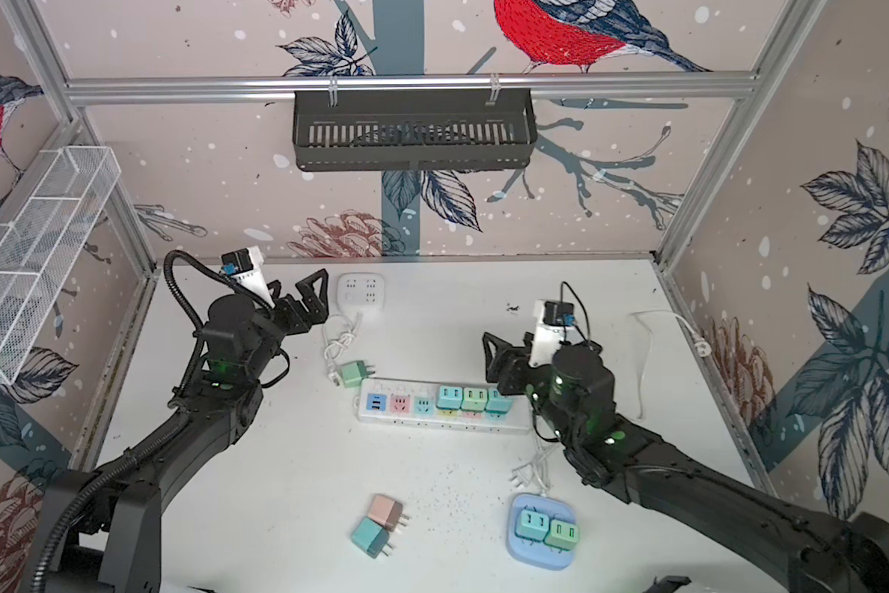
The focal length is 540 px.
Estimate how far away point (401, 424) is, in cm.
95.8
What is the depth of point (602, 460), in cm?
61.5
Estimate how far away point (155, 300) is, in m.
1.176
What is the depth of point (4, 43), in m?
0.851
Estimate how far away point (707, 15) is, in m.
0.877
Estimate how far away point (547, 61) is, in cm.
94.5
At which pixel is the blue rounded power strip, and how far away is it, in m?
(538, 553), 0.806 m
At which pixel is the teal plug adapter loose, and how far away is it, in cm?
(533, 525), 78.8 cm
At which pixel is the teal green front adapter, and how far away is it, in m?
(367, 534), 0.835 m
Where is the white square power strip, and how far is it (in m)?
(363, 290), 1.147 m
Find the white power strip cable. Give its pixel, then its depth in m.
(701, 348), 1.108 m
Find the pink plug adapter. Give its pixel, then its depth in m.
(385, 511), 0.858 m
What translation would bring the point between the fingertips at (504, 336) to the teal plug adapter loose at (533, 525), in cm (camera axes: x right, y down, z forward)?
3.0, 27.1, -4.7
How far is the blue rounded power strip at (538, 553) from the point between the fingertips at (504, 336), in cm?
32.4
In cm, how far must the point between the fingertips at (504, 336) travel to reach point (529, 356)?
10.4
